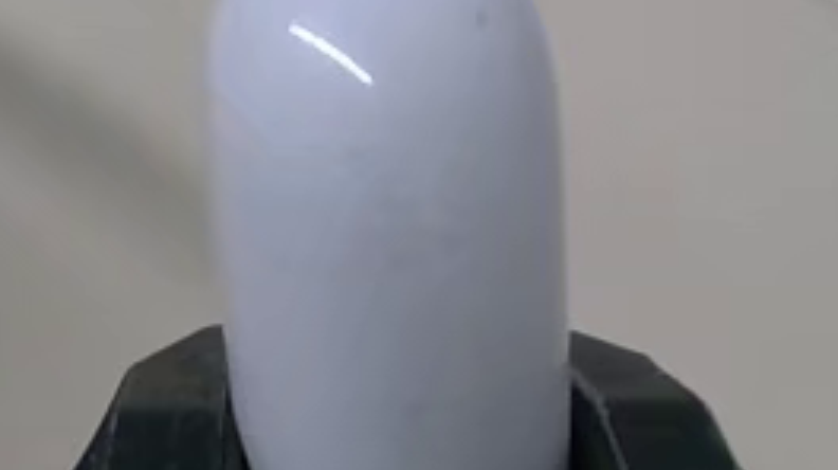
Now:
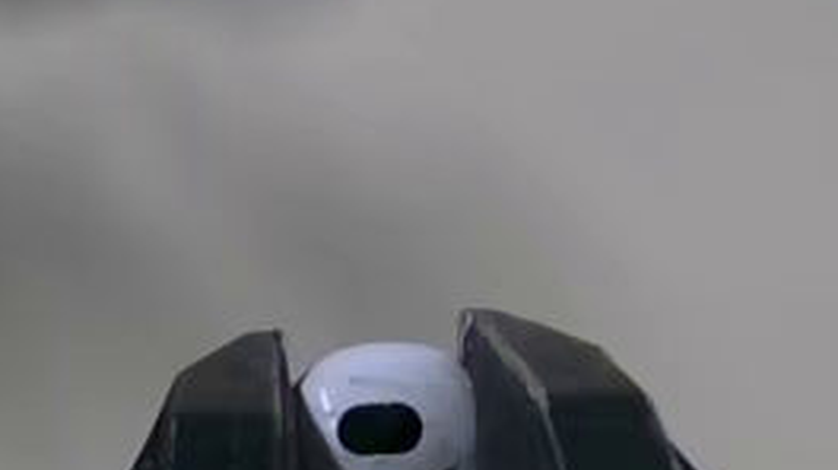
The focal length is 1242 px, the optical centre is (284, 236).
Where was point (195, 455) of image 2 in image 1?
on the gripper
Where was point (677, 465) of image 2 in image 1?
on the gripper
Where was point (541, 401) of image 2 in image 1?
on the gripper
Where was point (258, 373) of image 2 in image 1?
on the gripper
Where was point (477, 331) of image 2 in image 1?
on the gripper
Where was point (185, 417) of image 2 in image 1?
on the gripper
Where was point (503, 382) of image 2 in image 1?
on the gripper
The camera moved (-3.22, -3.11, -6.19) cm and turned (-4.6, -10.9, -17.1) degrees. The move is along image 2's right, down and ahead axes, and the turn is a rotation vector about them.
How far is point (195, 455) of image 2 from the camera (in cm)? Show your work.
Match in image 1: it moves with the camera, so can't triangulate
Depth by eye ≈ 7.5 cm
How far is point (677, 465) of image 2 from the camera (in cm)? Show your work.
Match in image 1: it moves with the camera, so can't triangulate
Depth by eye ≈ 7.3 cm
